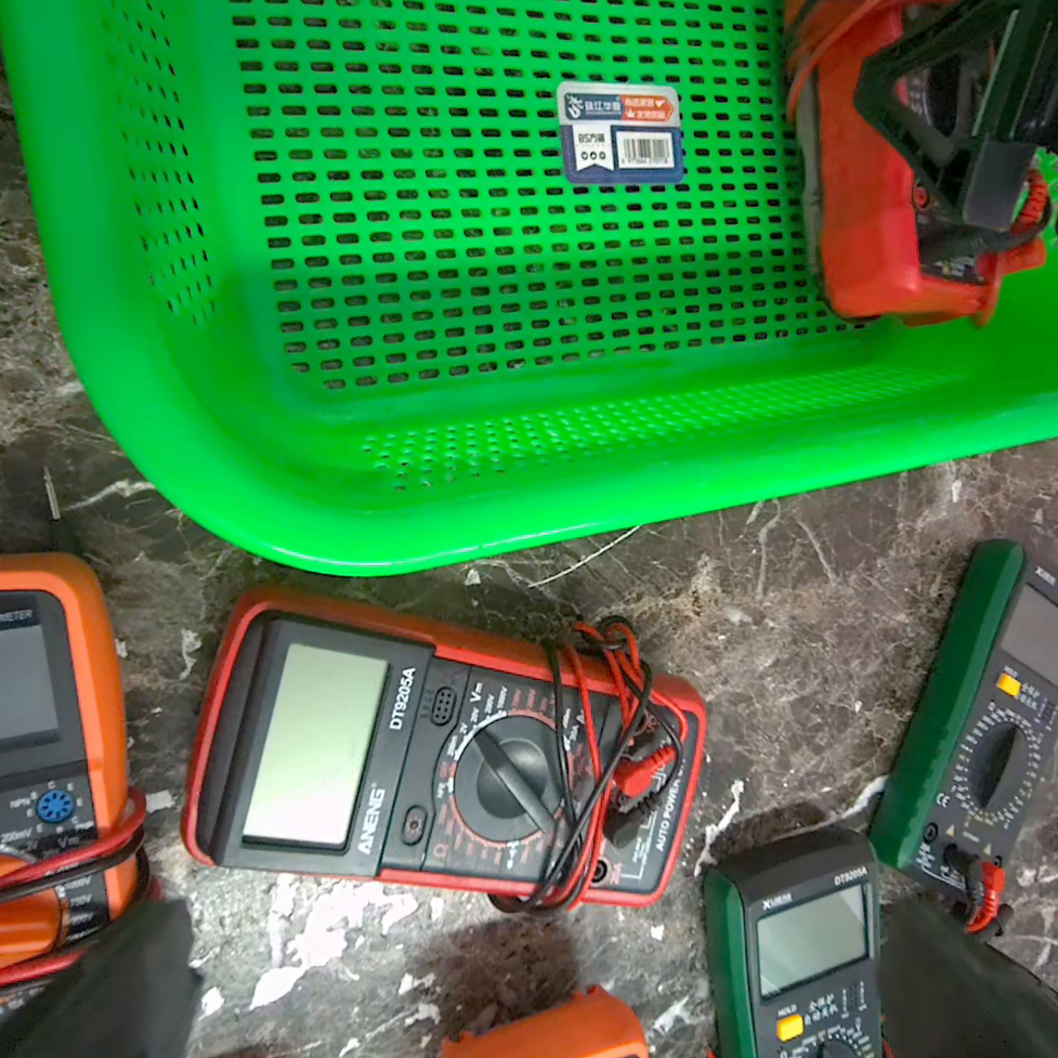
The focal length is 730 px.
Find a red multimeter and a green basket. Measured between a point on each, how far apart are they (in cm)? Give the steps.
Red multimeter: pixel (397, 756), depth ≈ 24.8 cm
Green basket: pixel (412, 354), depth ≈ 26.0 cm
Offset in the image plane ≈ 13.1 cm
Depth offset = 26.0 - 24.8 = 1.2 cm
Straight-line distance = √(offset in the image plane² + depth offset²) = √(13.1² + 1.2²) = 13.2 cm
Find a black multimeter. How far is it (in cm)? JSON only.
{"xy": [1026, 621], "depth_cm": 37.4}
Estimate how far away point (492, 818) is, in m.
0.264
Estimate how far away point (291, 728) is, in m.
0.235
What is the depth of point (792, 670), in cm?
35.2
